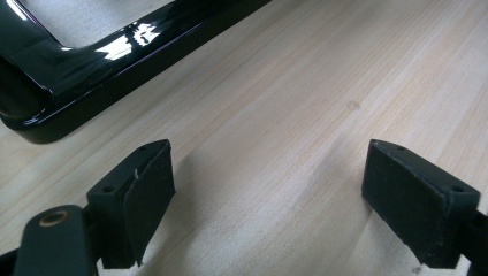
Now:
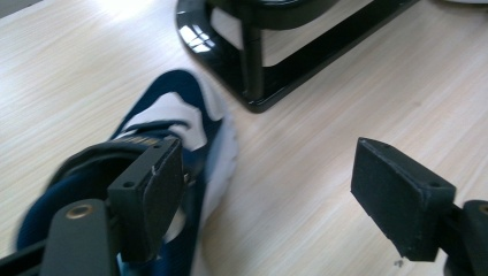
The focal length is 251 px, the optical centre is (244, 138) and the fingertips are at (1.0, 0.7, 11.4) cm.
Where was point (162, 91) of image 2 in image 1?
out of view
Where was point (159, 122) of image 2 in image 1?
out of view
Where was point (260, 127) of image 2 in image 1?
[42, 173]
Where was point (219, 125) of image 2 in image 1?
out of view
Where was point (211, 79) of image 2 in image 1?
out of view
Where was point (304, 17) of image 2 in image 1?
out of view
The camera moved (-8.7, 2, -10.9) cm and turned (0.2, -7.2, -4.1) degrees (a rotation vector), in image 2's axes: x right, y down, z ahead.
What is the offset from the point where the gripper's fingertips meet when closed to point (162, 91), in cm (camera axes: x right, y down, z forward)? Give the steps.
Same point in image 1: out of view, so can't triangulate
Depth by eye ≈ 18.8 cm
Right of the camera = (x - centre x) · depth / focal length = (162 - 244) · 18.8 / 251 = -6.1 cm
Down from the camera = (y - centre y) · depth / focal length = (91 - 138) · 18.8 / 251 = -3.5 cm
Offset = (right, down, depth) - fingertips = (-6.1, -3.5, 18.8) - (1.0, 0.7, 11.4) = (-7.1, -4.2, 7.4) cm
Is that point where the fingertips would close? no
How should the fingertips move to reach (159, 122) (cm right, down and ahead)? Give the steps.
Same point in image 1: out of view, so can't triangulate
Depth by eye ≈ 16.0 cm
Right of the camera = (x - centre x) · depth / focal length = (159 - 244) · 16.0 / 251 = -5.4 cm
Down from the camera = (y - centre y) · depth / focal length = (122 - 138) · 16.0 / 251 = -1.0 cm
Offset = (right, down, depth) - fingertips = (-5.4, -1.0, 16.0) - (1.0, 0.7, 11.4) = (-6.4, -1.7, 4.6) cm
Is that point where the fingertips would close? no
